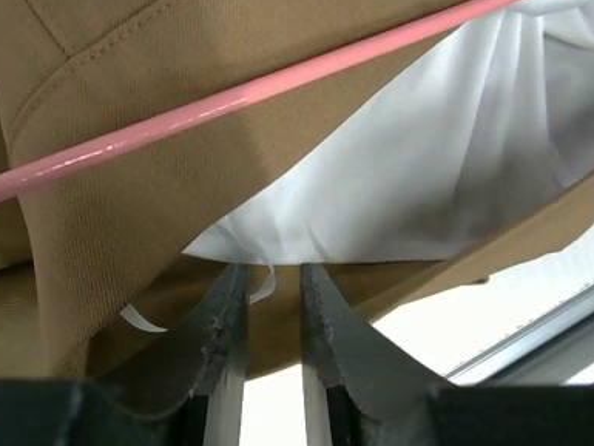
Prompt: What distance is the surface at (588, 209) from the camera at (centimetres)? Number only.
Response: 21.0

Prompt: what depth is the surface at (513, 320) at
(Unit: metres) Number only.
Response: 0.252

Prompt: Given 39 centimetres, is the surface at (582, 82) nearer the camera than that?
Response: yes

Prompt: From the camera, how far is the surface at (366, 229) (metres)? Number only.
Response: 0.193

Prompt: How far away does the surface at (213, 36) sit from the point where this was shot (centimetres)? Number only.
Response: 11.9

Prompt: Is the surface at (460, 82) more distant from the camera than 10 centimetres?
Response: yes

